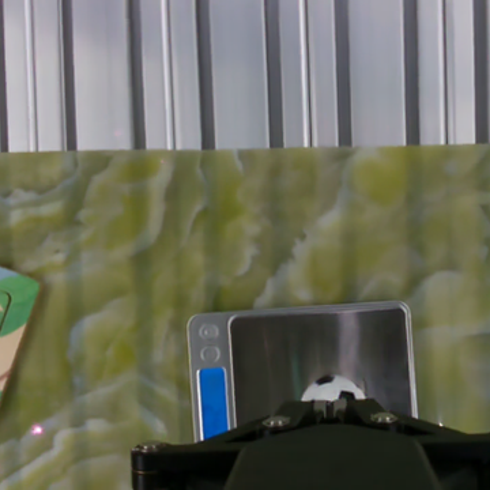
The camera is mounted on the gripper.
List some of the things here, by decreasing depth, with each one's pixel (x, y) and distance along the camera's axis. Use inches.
- digital kitchen scale: [244, 366]; 14.0 in
- small soccer ball: [328, 388]; 12.7 in

